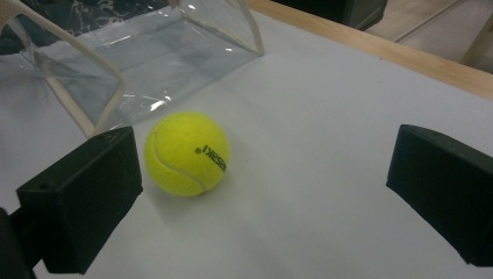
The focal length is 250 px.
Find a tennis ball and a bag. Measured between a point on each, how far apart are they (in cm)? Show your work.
Tennis ball: pixel (187, 147), depth ~ 17.2 cm
Bag: pixel (122, 55), depth ~ 37.8 cm
Offset across the image ~ 19.7 cm
Depth offset = 37.8 - 17.2 = 20.6 cm
Distance = sqrt(offset across the image**2 + depth offset**2) = sqrt(19.7**2 + 20.6**2) = 28.5 cm
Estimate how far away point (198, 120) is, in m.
0.19
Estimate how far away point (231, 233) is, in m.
0.19
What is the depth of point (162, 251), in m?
0.18
